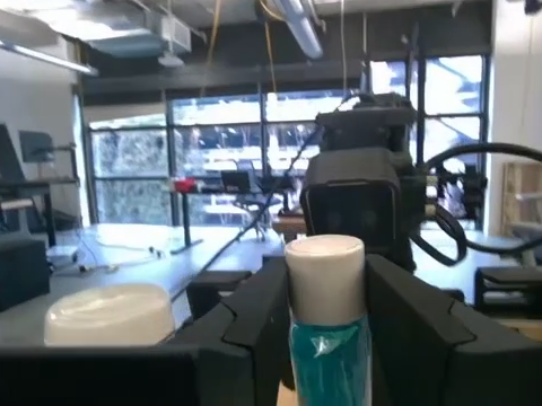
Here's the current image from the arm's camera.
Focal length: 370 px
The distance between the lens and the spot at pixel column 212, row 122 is 16 feet.
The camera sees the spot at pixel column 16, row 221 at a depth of 12 feet.
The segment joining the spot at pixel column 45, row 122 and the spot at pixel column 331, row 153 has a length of 18 feet.
